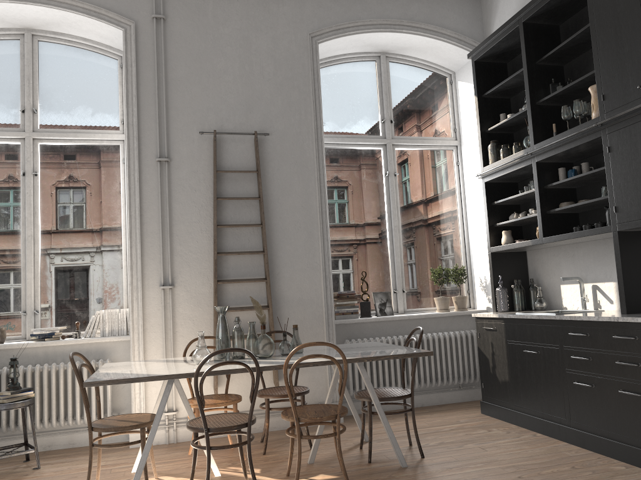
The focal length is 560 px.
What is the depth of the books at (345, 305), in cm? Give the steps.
Opposite edges: (334, 306), (356, 304)
Physical size ≈ 22.7 cm
Size in the image = sqrt((356 - 334)^2 + (306 - 304)^2) = 22 px
Depth = focal length * physical size / size in the image = 560 * 22.7 / 22 = 577.8 cm
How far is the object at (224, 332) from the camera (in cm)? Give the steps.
Opposite edges: (222, 306), (224, 359)
Physical size ≈ 39.3 cm
Size in the image = sqrt((224 - 222)^2 + (359 - 306)^2) = 53 px
Depth = focal length * physical size / size in the image = 560 * 39.3 / 53 = 415.2 cm
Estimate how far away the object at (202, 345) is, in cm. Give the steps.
Opposite edges: (204, 332), (196, 364)
Physical size ≈ 22.5 cm
Size in the image = sqrt((204 - 196)^2 + (364 - 332)^2) = 33 px
Depth = focal length * physical size / size in the image = 560 * 22.5 / 33 = 381.8 cm
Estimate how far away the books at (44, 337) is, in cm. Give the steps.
Opposite edges: (30, 337), (61, 336)
Physical size ≈ 27.5 cm
Size in the image = sqrt((61 - 30)^2 + (337 - 336)^2) = 31 px
Depth = focal length * physical size / size in the image = 560 * 27.5 / 31 = 496.8 cm
